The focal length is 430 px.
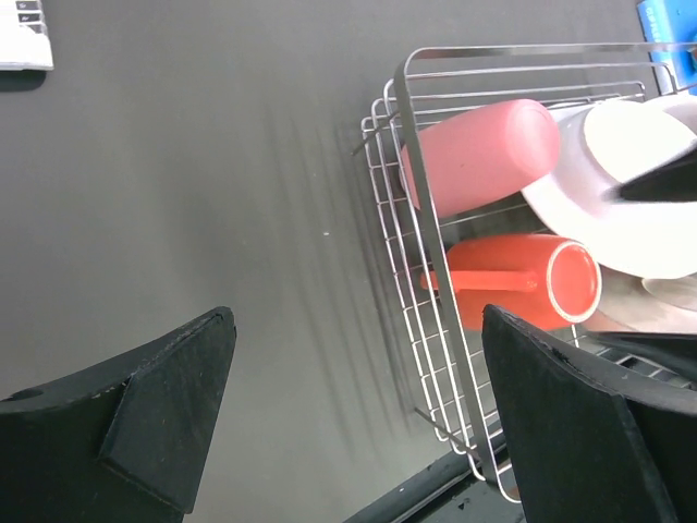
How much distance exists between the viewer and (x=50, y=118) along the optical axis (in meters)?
0.274

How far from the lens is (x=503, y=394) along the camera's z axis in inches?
4.96

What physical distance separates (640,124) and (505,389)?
1.208ft

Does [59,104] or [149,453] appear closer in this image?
[149,453]

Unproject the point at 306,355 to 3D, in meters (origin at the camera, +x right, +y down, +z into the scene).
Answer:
(-0.038, 0.074, 0.339)

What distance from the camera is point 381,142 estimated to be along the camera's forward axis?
38.3cm

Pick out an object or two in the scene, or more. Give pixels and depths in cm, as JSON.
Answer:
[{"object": "pink cup", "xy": [479, 153], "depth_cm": 28.5}, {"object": "mug", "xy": [517, 281], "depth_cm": 28.8}]

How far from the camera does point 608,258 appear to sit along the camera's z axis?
0.349 m

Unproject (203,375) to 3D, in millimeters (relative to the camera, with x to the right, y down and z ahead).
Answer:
(-43, 32, 120)

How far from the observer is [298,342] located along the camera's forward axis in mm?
337

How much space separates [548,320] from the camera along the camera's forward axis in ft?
0.968

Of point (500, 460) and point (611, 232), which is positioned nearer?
point (611, 232)

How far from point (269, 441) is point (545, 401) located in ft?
0.886

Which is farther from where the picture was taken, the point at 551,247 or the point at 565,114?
the point at 565,114

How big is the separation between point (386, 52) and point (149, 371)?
380 mm

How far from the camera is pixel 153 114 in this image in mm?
301

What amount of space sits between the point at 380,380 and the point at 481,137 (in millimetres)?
213

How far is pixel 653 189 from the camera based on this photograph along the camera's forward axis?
0.839 ft
